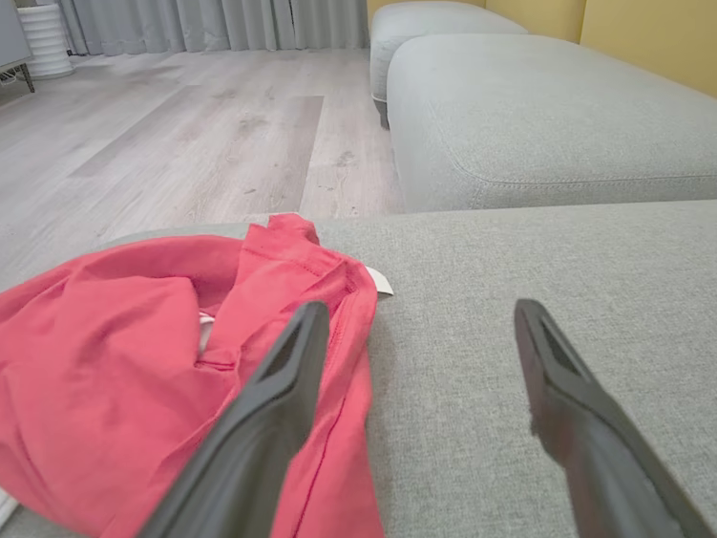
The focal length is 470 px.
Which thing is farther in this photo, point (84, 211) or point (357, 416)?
point (84, 211)

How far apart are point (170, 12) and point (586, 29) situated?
3005mm

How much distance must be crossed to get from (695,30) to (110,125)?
203.3 cm

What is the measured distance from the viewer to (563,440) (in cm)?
7.4

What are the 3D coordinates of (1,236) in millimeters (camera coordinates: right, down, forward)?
(-872, -79, 1239)

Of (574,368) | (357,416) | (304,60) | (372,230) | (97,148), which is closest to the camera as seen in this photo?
(574,368)

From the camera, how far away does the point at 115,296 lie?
23.9 centimetres

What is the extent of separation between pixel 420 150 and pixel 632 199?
0.348m

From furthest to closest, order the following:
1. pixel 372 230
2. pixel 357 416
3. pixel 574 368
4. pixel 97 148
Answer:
pixel 97 148, pixel 372 230, pixel 357 416, pixel 574 368

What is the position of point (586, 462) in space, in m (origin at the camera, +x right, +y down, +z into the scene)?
(0.034, 0.029, 0.066)

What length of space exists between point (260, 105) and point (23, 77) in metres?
1.604

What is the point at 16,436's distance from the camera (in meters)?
0.188

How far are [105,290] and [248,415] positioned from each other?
200 mm

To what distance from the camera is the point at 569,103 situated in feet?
2.204

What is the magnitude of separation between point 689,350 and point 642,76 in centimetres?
84.7

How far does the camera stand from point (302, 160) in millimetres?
1563

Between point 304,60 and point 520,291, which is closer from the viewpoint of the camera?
point 520,291

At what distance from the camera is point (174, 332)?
0.704 feet

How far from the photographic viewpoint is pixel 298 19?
3.388 metres

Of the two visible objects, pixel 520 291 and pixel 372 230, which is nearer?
pixel 520 291

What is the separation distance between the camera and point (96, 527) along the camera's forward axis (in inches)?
6.47

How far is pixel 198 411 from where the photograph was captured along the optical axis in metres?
0.183

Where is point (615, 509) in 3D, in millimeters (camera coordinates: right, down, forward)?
(34, 32, 57)
